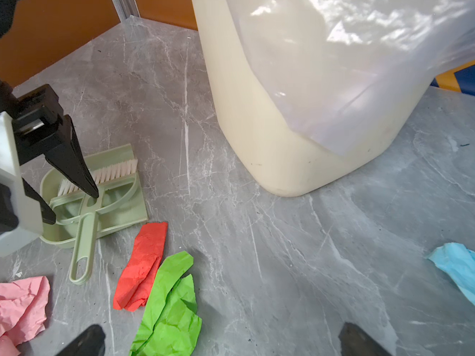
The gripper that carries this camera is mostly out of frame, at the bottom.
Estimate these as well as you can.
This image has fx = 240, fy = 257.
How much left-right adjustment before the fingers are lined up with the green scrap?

left 1.7 inches

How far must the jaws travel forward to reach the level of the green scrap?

2.8 inches

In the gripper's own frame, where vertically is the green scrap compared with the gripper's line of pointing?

down 4.0 inches

